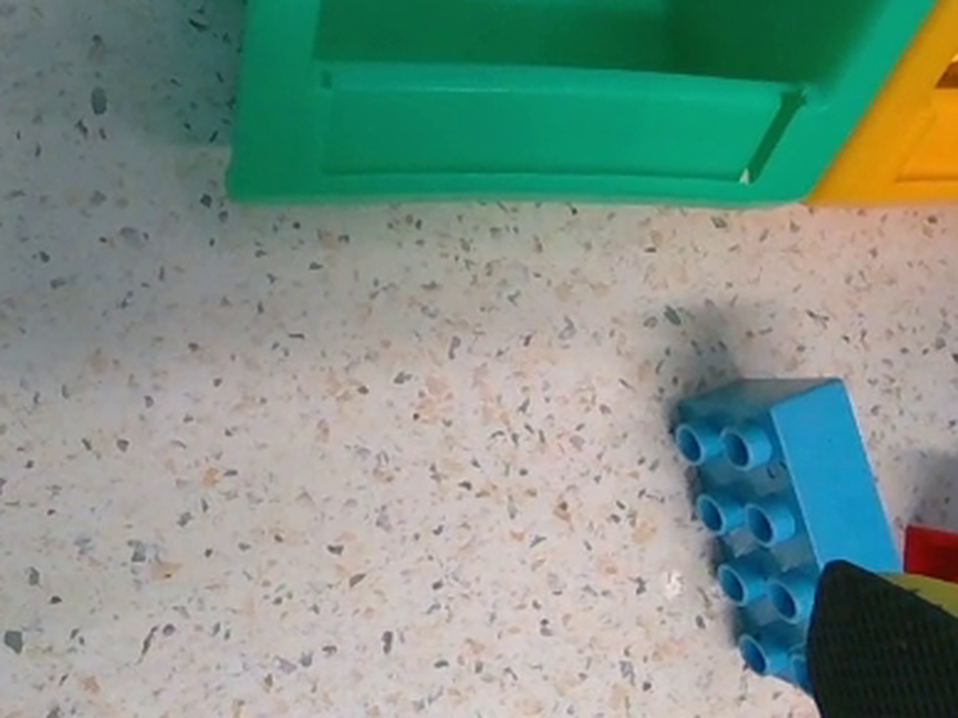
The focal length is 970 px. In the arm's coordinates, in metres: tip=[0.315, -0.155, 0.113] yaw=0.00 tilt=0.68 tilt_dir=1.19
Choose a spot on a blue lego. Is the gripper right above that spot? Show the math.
Blue lego: at (773, 518)
Where the gripper would land: (205, 516)
Error right in the image: about 0.109 m
Error up in the image: about 0.000 m
Image right, in the arm's axes = (cos(yaw), sin(yaw)) = (cos(0.00), sin(0.00)) = (1.000, 0.000)
Image up, in the arm's axes = (-sin(yaw), cos(yaw)) = (0.000, 1.000)
Move = error right * image right + error up * image up = 0.109 * (1.000, 0.000) + 0.000 * (0.000, 1.000) = (0.109, 0.000) m
Target = tip + move = (0.315, -0.155) + (0.109, 0.000) = (0.424, -0.155) m
Length of the move = sqrt(0.109^2 + 0.000^2) = 0.109 m
Lined up (within 0.02 m)? 0.109 >= 0.02, so no
